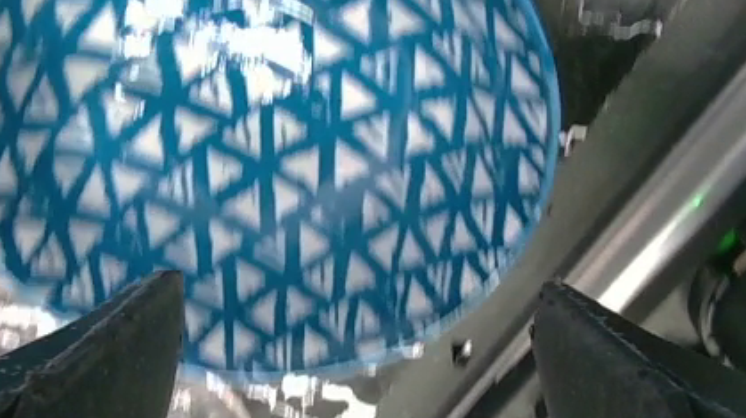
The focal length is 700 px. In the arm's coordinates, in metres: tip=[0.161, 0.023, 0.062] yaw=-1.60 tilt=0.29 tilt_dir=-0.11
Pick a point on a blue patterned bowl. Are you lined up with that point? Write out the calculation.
Blue patterned bowl: at (225, 52)
Going straight down, the gripper lands at: (351, 204)
Gap right in the picture ≈ -0.029 m
Gap up in the picture ≈ 0.037 m
Picture right, in the arm's axes = (cos(yaw), sin(yaw)) = (cos(-1.60), sin(-1.60)) = (-0.029, -1.000)
Picture up, in the arm's axes = (-sin(yaw), cos(yaw)) = (1.000, -0.029)
Move = gap right × picture right + gap up × picture up = -0.029 × (-0.029, -1.000) + 0.037 × (1.000, -0.029) = (0.038, 0.028) m
New position = tip + move = (0.161, 0.023) + (0.038, 0.028) = (0.199, 0.051) m
Distance to move = √(0.038² + 0.028²) = 0.047 m
Lined up (within 0.02 m)? 0.047 ≥ 0.02, so no
